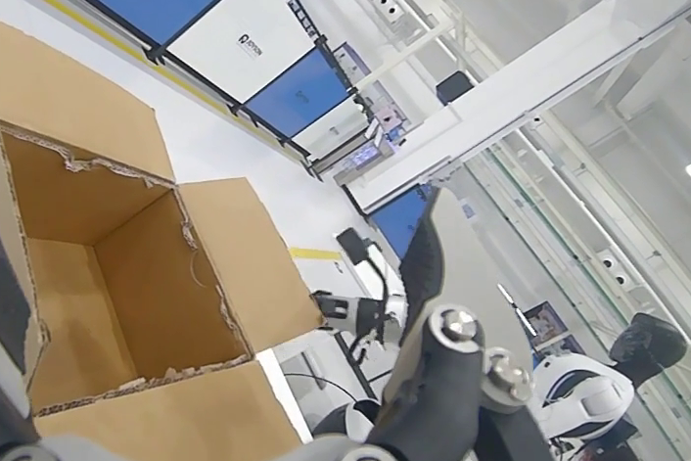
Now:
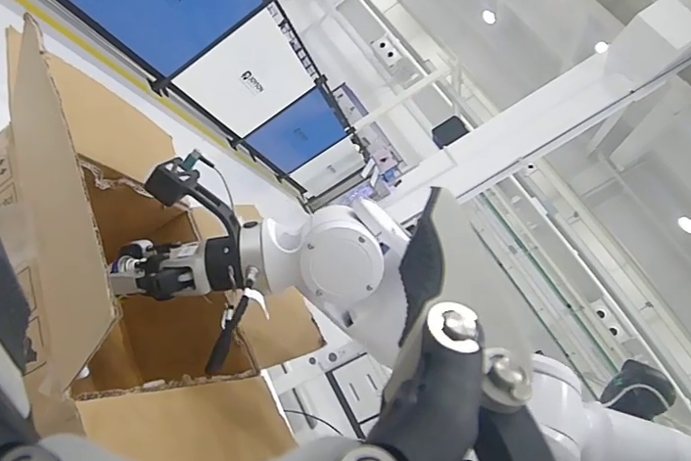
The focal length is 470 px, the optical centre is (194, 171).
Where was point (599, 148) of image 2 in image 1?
[606, 97]
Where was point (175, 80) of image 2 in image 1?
[171, 47]
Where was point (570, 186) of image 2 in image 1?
[576, 137]
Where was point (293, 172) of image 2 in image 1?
[295, 136]
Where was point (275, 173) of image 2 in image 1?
[278, 138]
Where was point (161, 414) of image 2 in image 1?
[138, 417]
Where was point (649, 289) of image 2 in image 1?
[657, 238]
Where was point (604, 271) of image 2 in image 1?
[611, 221]
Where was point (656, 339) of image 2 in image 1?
[663, 287]
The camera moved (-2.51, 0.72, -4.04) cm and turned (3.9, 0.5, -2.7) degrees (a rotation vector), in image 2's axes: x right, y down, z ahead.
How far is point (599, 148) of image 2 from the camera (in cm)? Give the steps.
In image 1: (606, 97)
Lens distortion: too large to triangulate
Estimated depth ≈ 565.2 cm
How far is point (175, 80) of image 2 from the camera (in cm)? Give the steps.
In image 1: (171, 47)
Lens distortion: small
Corrected for the turn = (171, 47) rotated by (-3.9, -0.5, 2.7) degrees = (172, 80)
Disparity in x = 172 − 175 = -3 px, too small to triangulate
Estimated depth ≈ 354.5 cm
